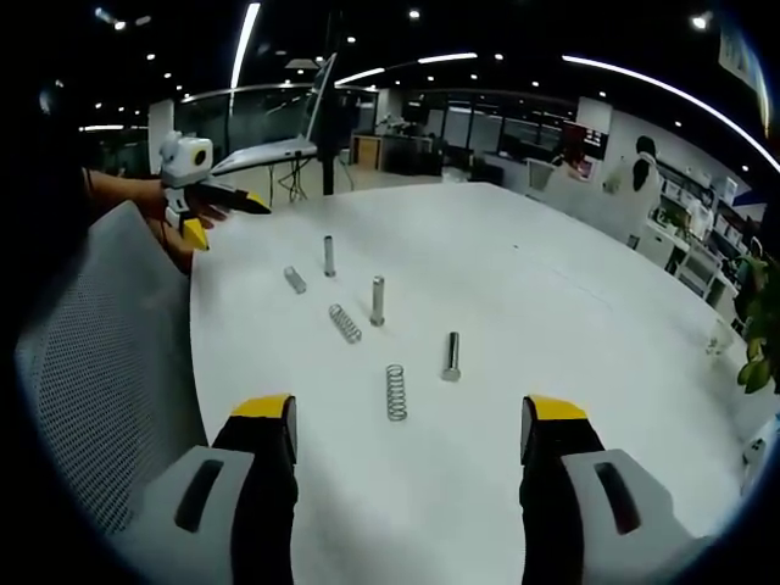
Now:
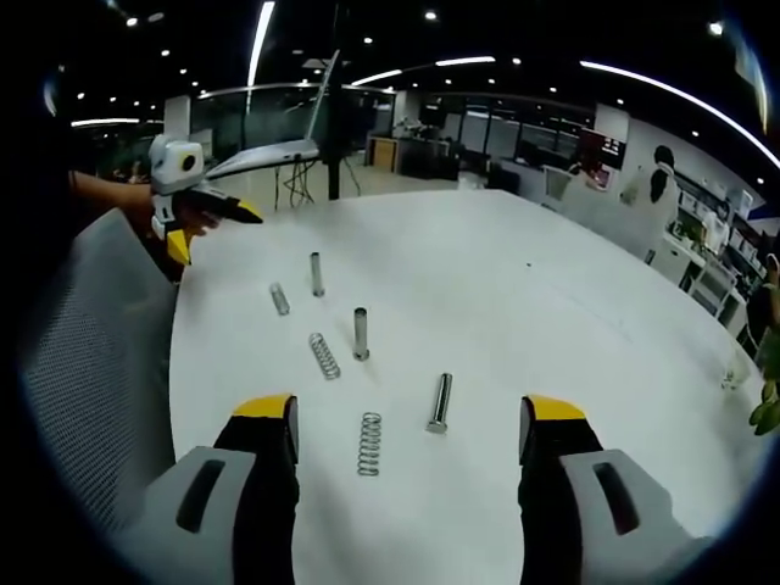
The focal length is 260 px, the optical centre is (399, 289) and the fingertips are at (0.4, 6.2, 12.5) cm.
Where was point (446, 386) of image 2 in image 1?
[455, 342]
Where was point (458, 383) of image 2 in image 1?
[465, 340]
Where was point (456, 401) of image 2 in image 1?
[465, 354]
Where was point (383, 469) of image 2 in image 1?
[409, 413]
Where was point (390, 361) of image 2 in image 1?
[404, 325]
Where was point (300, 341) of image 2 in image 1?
[319, 315]
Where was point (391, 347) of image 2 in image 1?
[403, 314]
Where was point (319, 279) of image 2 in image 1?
[332, 261]
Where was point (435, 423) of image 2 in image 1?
[450, 370]
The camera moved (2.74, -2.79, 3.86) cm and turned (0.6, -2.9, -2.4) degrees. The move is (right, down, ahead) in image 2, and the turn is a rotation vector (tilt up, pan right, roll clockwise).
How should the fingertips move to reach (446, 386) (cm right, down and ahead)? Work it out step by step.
Match in image 1: (455, 342)
Lens distortion: too large to triangulate
Depth by eye ≈ 22.4 cm
Right of the camera ≈ 4.4 cm
Down from the camera ≈ 9.0 cm
Offset = (right, down, depth) - fingertips = (4.4, 9.0, 22.4) - (0.4, 6.2, 12.5) = (4.0, 2.8, 9.9) cm
Is that point where the fingertips would close? no
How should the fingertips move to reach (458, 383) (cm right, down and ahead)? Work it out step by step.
Match in image 1: (465, 340)
Lens distortion: too large to triangulate
Depth by eye ≈ 23.6 cm
Right of the camera ≈ 5.8 cm
Down from the camera ≈ 9.2 cm
Offset = (right, down, depth) - fingertips = (5.8, 9.2, 23.6) - (0.4, 6.2, 12.5) = (5.4, 3.0, 11.1) cm
Is that point where the fingertips would close? no
